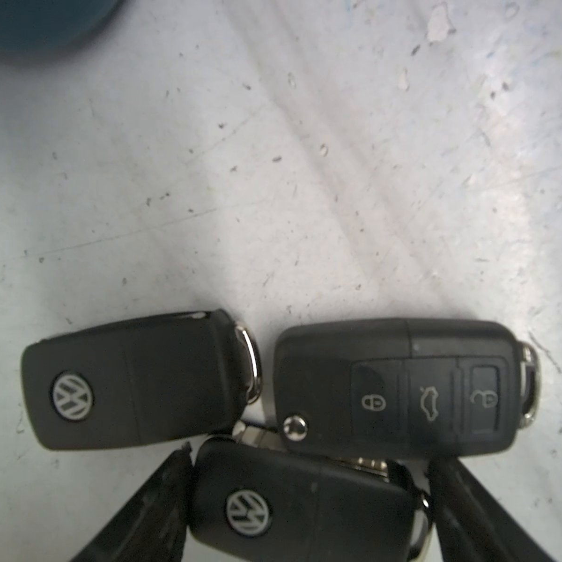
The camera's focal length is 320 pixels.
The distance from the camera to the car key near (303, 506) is 8.1 centimetres.
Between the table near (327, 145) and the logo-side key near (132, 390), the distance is 8.1 centimetres.
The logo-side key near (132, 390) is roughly 3.2 centimetres across.
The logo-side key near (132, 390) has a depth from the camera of 8.3 centimetres.
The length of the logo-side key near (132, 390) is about 6.3 centimetres.
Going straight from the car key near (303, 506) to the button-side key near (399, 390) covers 3.8 centimetres.
